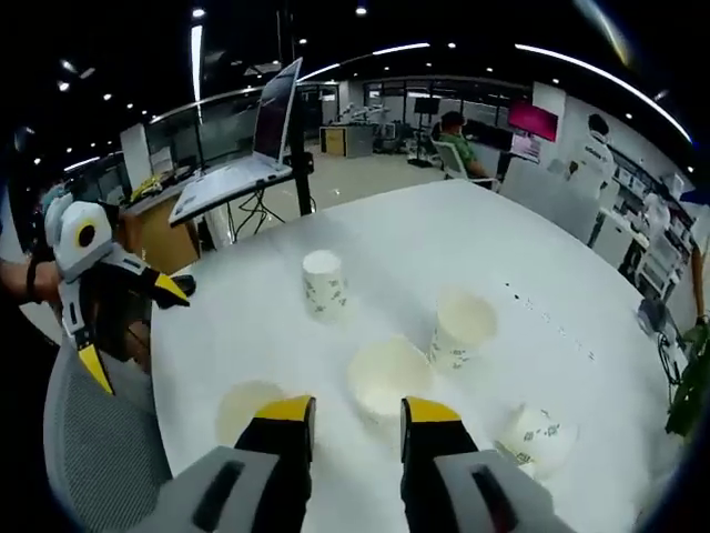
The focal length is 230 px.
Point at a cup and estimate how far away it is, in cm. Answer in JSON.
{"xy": [324, 282], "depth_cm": 29.4}
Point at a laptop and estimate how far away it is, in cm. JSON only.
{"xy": [220, 185], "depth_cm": 41.6}
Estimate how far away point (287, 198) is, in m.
2.514
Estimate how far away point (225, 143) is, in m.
3.809
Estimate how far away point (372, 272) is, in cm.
41.7
